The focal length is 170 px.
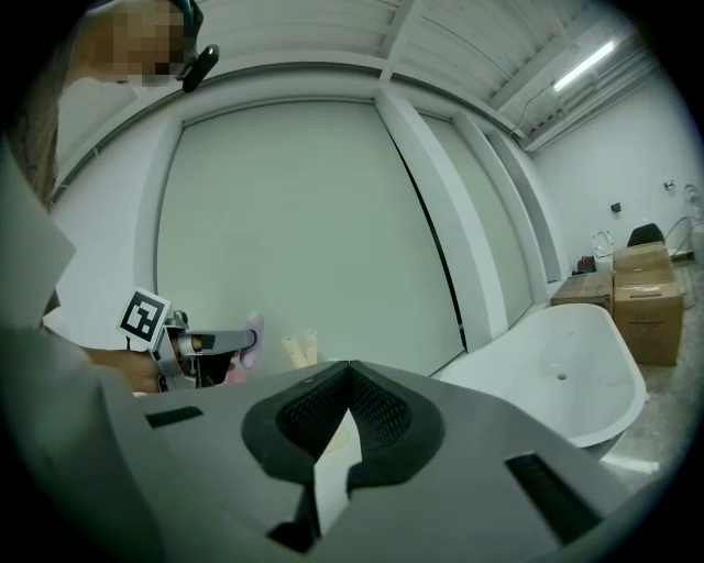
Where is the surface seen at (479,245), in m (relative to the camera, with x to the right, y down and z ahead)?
(0.714, -0.199, 0.804)

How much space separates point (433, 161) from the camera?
840mm

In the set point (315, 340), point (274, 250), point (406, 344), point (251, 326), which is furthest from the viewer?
point (406, 344)

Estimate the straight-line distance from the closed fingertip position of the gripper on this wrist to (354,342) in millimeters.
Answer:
693

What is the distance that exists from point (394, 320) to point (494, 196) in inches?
63.45

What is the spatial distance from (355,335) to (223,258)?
73.2 cm

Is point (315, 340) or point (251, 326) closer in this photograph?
point (251, 326)

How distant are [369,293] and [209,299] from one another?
766 mm

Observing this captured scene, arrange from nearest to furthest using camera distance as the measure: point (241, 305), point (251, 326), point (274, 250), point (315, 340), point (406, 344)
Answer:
point (251, 326), point (315, 340), point (241, 305), point (274, 250), point (406, 344)

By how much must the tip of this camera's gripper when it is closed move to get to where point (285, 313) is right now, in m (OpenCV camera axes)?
(-0.298, 0.096, 0.597)

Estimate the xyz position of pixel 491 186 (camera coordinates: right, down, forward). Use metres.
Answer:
(1.383, -0.949, 1.250)

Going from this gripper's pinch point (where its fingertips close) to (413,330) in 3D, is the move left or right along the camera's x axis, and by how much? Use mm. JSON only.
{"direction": "right", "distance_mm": 324}

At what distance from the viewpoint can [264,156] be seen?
0.79 metres

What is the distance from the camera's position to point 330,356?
716 millimetres

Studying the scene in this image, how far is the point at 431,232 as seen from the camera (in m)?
0.97

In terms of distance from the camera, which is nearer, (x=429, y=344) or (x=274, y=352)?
(x=274, y=352)

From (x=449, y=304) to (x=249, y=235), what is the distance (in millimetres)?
1162

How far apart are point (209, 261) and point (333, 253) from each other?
0.62 m

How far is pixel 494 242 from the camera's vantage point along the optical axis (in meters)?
1.09

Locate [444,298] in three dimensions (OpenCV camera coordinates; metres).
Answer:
(0.546, 0.107, 0.916)

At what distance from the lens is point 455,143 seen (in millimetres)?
1249

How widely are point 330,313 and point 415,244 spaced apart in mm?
617

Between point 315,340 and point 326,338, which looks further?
point 326,338

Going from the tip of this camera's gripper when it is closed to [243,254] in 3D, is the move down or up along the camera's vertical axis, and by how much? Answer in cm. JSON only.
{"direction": "up", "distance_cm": 17.6}

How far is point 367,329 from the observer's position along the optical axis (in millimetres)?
783

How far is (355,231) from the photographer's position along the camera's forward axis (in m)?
0.85

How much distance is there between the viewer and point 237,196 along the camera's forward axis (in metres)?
0.72
